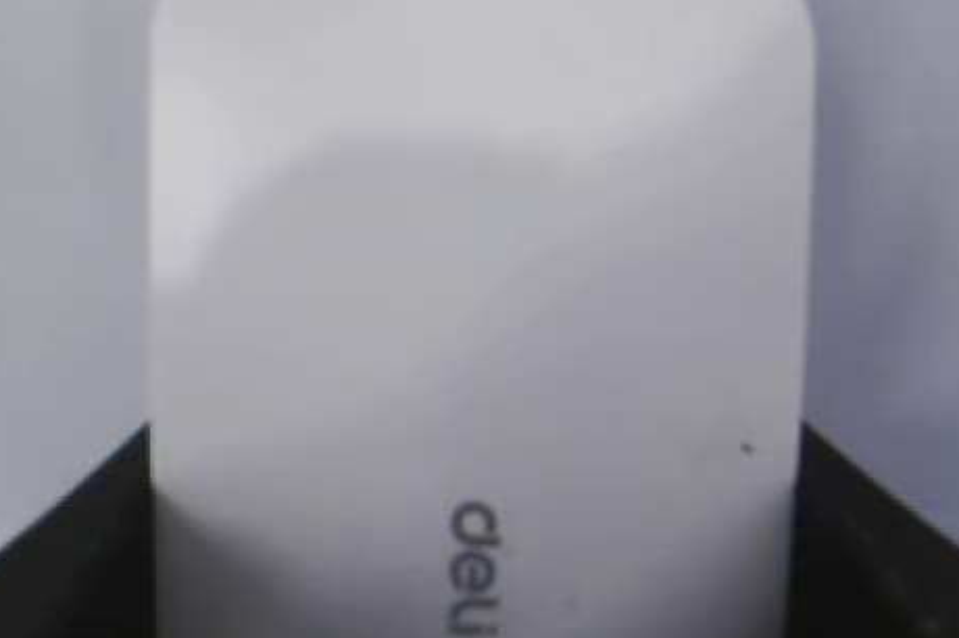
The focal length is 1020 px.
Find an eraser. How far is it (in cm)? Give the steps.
Position in the image: (474, 251)
Edges: (151, 339), (803, 339)
Size in pixels = 803 − 151 = 652 px
True size ≈ 6.1 cm
Distance = focal length × true size / size in pixels = 1020 × 6.1 / 652 = 9.5 cm
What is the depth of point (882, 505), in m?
0.09
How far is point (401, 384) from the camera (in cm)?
9.5
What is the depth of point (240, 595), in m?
0.10
